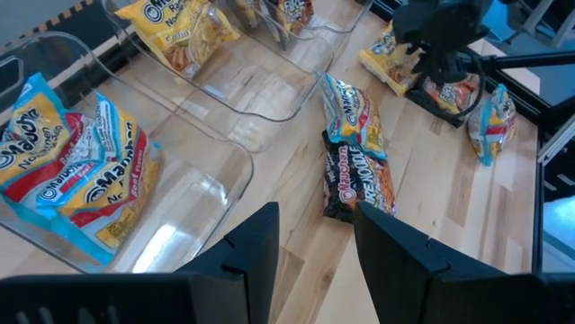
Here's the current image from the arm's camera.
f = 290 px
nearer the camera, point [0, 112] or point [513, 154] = Point [0, 112]
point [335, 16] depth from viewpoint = 613 millimetres
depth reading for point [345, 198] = 380 millimetres
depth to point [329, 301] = 367 millimetres
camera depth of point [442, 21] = 369 millimetres
